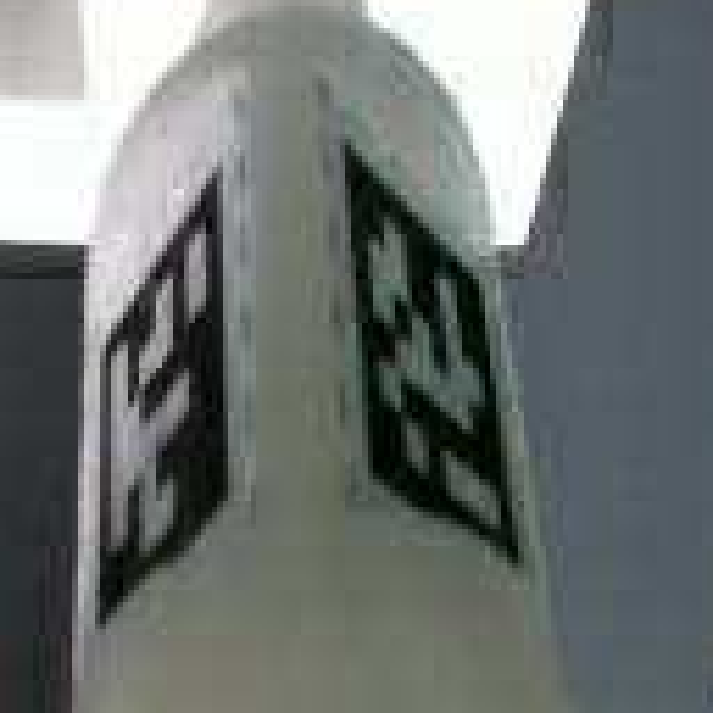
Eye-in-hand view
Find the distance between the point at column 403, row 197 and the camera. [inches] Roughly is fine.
4

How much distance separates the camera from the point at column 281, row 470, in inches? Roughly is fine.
3

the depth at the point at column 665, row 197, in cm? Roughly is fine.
24

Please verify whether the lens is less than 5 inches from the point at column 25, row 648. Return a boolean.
false

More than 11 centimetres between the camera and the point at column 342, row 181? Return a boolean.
false

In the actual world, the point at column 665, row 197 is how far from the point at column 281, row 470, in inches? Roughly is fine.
7

